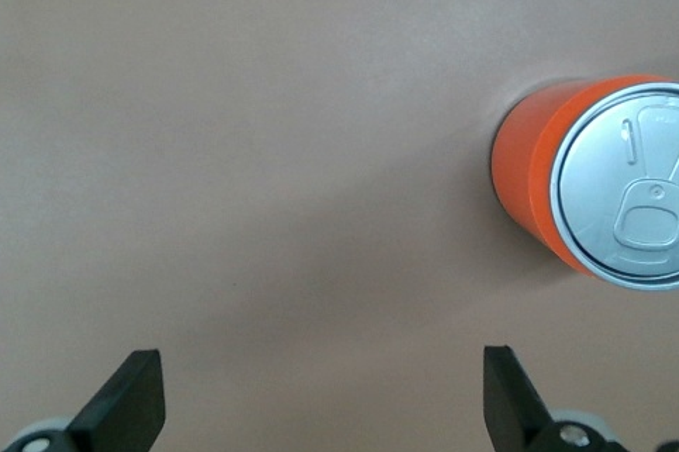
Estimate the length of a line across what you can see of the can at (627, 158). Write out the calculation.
Physical span ≈ 17.3 cm
Opposite edges: (627, 76), (627, 286)
Apparent span = 286 − 76 = 210 px
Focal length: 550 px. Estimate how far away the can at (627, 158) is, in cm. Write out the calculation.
Depth = focal length × physical span ÷ apparent span = 550 × 17.3 ÷ 210 = 45.3 cm
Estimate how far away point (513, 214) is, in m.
0.59
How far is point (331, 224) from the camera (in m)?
0.65
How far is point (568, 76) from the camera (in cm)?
61.3
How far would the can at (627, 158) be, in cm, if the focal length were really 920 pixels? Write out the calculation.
Depth = focal length × physical span ÷ apparent span = 920 × 17.3 ÷ 210 = 75.8 cm
